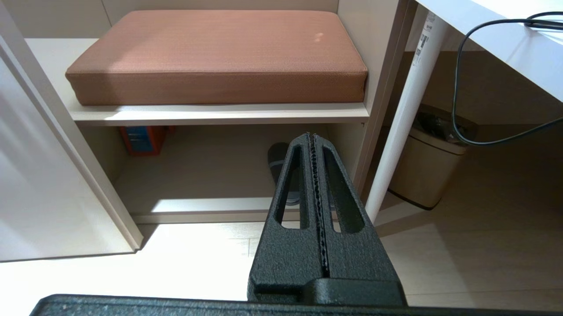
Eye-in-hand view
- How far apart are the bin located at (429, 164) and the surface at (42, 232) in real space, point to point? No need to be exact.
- It's about 112 cm.
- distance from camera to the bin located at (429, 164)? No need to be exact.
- Estimated at 88 cm.
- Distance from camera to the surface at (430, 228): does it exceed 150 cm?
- no
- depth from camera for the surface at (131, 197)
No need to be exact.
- 94 cm.
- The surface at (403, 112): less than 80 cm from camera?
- yes
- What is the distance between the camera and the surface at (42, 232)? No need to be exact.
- I'd estimate 75 cm.
